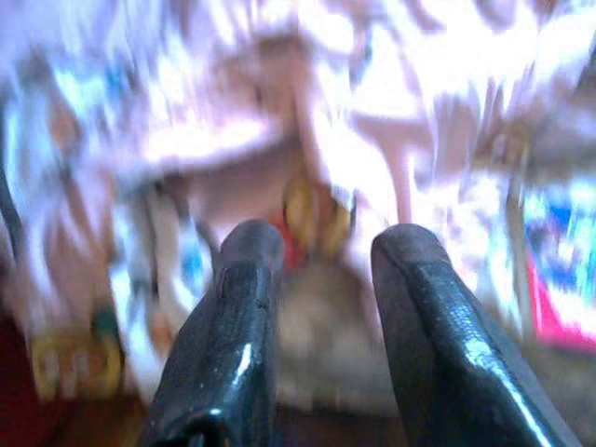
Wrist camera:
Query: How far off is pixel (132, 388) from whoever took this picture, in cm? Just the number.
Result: 32.7
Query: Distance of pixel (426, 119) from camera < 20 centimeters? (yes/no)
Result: No.
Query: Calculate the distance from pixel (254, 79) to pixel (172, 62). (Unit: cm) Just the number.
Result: 11.1
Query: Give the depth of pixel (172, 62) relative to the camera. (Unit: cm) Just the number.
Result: 37.8
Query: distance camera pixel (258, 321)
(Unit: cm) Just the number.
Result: 6.0
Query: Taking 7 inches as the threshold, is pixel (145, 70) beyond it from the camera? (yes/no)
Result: Yes.
